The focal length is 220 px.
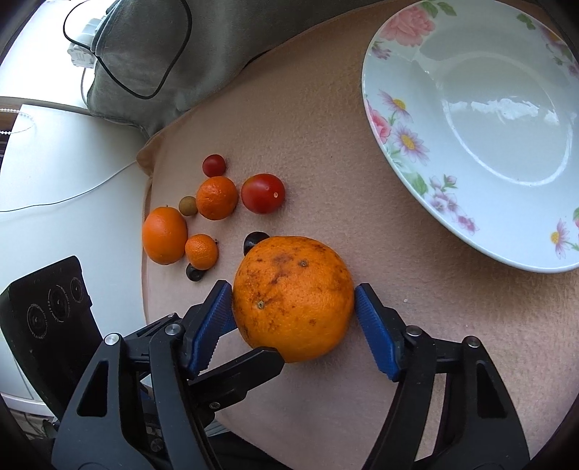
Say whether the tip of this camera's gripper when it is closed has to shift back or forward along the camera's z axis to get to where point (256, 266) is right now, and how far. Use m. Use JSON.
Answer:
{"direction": "back", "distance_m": 0.019}

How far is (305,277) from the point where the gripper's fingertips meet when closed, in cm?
3.2

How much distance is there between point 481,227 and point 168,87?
1.173ft

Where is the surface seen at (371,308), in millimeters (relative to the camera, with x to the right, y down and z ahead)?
(36, 36, 90)

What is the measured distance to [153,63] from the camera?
167 mm

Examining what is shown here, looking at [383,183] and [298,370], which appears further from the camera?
[298,370]

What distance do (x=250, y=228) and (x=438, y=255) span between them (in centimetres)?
14.5

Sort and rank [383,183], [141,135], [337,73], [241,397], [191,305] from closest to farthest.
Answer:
1. [241,397]
2. [383,183]
3. [337,73]
4. [191,305]
5. [141,135]

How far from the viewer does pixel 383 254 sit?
0.12 meters

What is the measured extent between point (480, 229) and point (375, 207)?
6.5 cm

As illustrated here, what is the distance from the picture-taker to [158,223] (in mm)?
234

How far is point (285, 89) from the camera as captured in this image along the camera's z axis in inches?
6.91

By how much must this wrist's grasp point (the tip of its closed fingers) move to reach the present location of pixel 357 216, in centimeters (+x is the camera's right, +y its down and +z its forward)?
(3.9, -4.4, 0.1)

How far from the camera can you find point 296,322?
93 millimetres

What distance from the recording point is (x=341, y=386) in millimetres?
120

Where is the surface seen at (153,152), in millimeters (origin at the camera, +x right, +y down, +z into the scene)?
(-268, -149, 353)

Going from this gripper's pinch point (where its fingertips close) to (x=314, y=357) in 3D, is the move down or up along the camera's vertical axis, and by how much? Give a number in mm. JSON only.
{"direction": "down", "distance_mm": 31}

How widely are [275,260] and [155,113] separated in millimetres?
371

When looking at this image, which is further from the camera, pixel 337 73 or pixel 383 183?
pixel 337 73

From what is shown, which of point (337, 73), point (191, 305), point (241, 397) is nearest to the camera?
point (241, 397)

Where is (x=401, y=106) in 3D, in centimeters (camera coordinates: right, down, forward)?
(5.9, -6.5, 9.5)

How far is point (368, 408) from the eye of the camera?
104mm

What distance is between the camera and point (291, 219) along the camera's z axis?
0.530ft

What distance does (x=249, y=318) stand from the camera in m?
0.10

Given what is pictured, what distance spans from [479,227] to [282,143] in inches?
5.97

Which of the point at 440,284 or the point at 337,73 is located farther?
the point at 337,73

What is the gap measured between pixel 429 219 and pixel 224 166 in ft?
0.64
